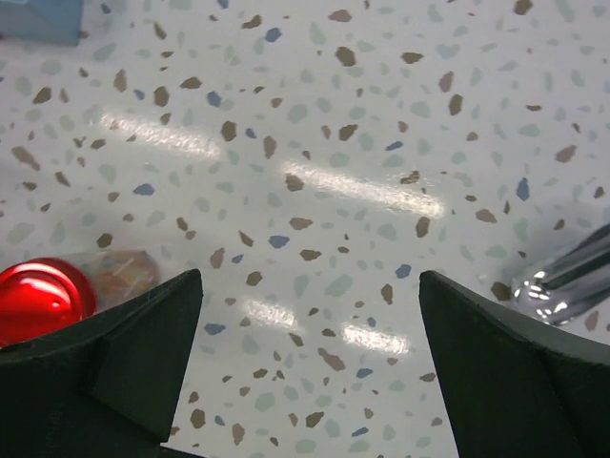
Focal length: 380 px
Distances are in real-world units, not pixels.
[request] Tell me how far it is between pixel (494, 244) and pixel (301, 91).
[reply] Roughly 233 mm in a straight line.
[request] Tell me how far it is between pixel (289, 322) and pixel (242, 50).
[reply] The distance is about 258 mm.
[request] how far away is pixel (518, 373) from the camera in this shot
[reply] Looks like 78 mm.
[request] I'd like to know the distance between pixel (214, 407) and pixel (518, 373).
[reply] They're about 338 mm apart.
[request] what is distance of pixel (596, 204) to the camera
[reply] The camera is 355 mm from pixel (596, 204).
